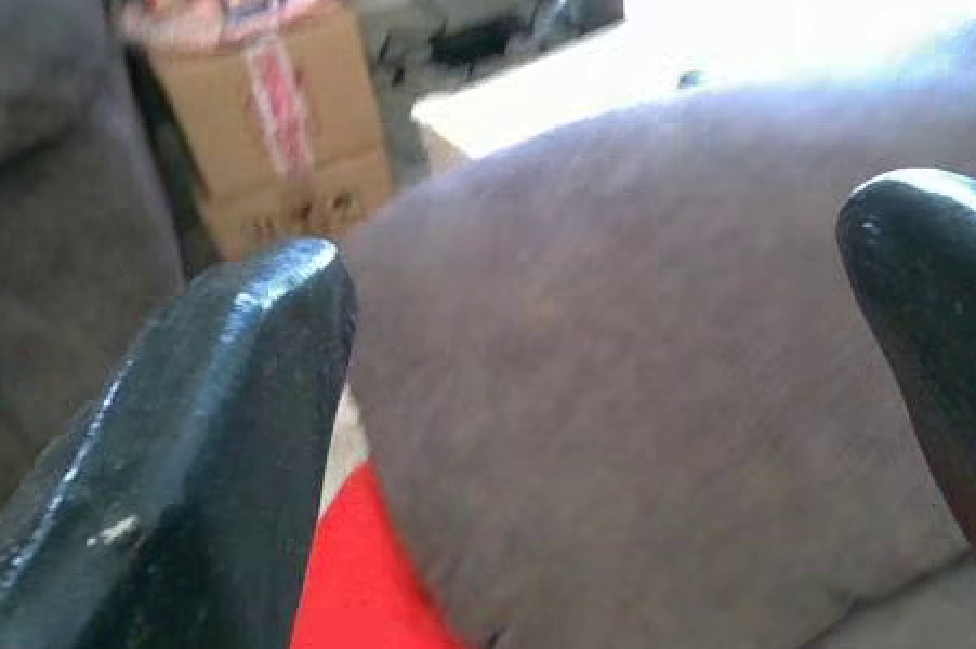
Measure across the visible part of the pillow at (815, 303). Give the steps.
Actual size ≈ 24.6 cm
Opposite edges: (759, 89), (891, 593)
Size in pixels = √((891 - 759)² + (593 - 89)²) = 521 px
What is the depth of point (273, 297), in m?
0.08
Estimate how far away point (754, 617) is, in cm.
34.7
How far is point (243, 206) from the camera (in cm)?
106.1
